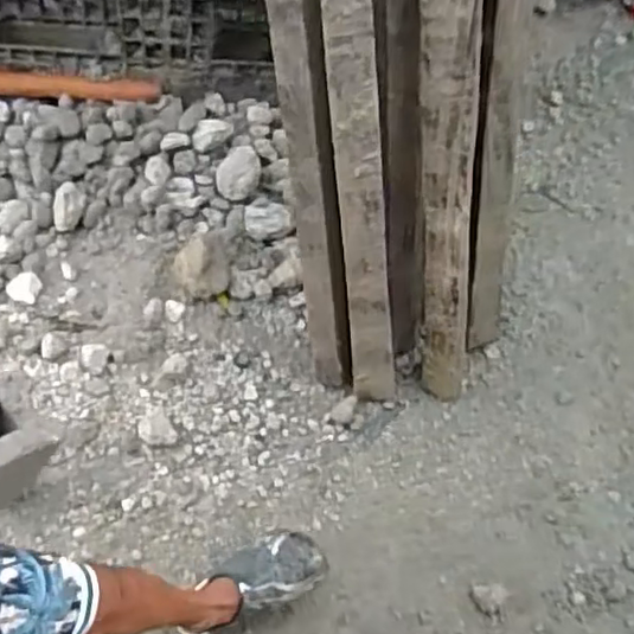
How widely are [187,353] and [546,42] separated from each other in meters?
1.21

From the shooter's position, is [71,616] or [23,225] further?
[23,225]

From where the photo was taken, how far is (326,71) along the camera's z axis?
1.09m

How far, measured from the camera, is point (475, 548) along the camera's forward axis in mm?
1286

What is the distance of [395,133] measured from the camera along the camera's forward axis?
120.9 centimetres

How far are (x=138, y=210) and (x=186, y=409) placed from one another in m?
0.45

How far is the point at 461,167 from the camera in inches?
46.66

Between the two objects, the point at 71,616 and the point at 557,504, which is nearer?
the point at 71,616

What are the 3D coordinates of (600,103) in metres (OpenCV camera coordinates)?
(0.647, -0.486, 1.895)

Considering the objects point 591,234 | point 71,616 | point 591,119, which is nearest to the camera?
point 71,616

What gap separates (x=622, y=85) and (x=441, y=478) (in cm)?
112.5

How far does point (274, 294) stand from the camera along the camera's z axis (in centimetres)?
149.1

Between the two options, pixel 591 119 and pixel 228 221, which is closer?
pixel 228 221

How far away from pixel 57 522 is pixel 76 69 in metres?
0.95

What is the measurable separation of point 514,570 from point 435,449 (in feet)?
0.81

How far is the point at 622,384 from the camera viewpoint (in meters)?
1.51

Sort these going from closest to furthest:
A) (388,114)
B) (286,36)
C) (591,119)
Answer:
(286,36) < (388,114) < (591,119)

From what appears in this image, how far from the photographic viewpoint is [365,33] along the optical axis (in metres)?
1.06

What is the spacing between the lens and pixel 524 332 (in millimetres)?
1547

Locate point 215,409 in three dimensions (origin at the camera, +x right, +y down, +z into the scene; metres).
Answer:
(-0.196, 0.177, 1.348)

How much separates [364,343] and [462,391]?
0.26 metres

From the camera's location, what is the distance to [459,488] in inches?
53.00

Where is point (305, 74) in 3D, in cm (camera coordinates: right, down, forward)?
(-2.5, -34.2, 109.6)
